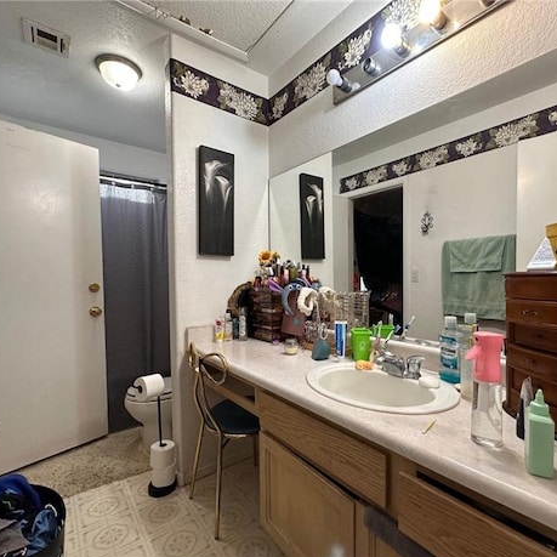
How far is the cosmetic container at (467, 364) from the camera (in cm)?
98.3
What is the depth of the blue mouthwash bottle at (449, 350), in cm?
103.6
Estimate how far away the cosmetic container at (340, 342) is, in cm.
133.6
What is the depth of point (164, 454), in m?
1.61
